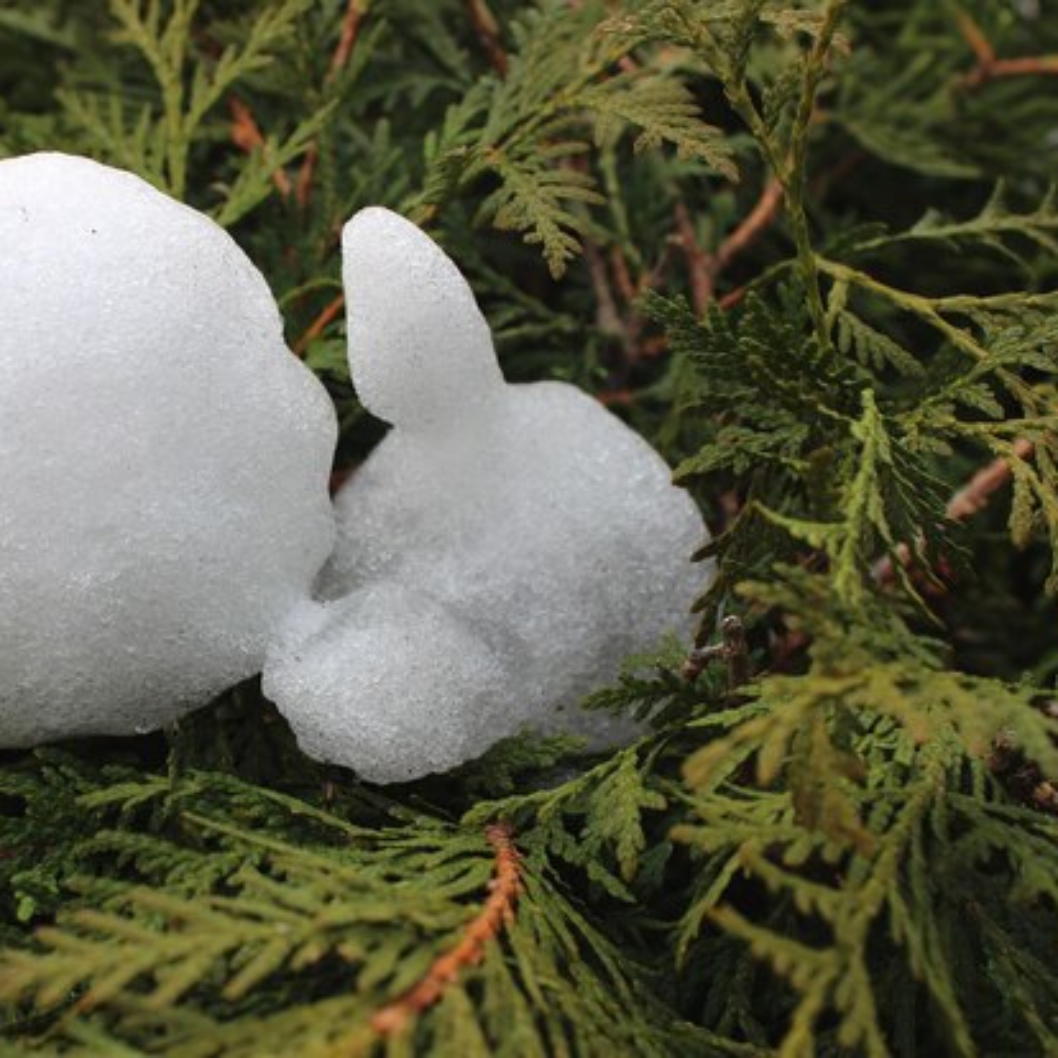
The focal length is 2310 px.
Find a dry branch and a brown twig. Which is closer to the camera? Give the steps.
Dry branch: pixel (468, 941), depth ≈ 24.3 cm
Brown twig: pixel (990, 479), depth ≈ 31.1 cm
Comparison: 24.3 < 31.1
Closer to the camera: dry branch
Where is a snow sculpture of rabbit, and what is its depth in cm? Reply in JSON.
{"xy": [169, 484], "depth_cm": 26.2}
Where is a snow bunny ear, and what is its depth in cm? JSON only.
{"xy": [412, 325], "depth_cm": 26.7}
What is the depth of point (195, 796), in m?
0.27
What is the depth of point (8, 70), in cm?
36.1
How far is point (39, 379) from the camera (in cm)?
25.6
